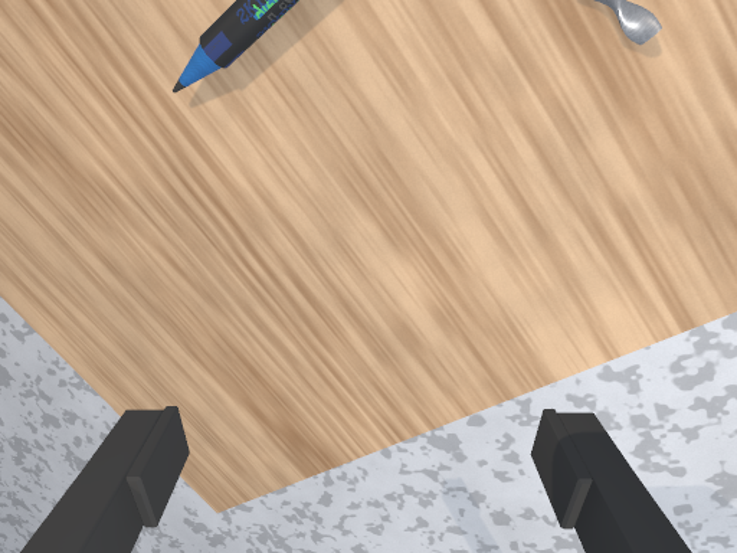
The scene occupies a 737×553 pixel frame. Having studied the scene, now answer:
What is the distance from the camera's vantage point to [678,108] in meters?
0.146

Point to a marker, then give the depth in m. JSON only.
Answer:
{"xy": [232, 36], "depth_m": 0.159}

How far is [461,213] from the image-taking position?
0.587ft

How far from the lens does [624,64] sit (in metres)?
0.145

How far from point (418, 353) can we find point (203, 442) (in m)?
0.168

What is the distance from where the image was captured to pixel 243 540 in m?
0.318

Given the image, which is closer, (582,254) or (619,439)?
(582,254)

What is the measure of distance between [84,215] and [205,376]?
0.111 meters

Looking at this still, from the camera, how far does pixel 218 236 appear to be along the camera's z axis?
8.37 inches

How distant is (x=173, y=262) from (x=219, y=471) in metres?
0.155

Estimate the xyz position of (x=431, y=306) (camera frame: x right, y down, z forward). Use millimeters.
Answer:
(30, 14, 200)

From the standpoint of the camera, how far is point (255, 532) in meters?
0.310

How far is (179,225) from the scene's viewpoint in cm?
21.5

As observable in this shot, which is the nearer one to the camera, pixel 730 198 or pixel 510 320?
pixel 730 198

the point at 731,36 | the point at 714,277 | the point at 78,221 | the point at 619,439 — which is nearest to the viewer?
the point at 731,36

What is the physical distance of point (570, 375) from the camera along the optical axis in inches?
7.77

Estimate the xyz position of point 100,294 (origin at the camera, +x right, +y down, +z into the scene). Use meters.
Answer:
(-0.158, 0.011, 0.249)

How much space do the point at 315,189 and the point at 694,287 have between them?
0.528 ft
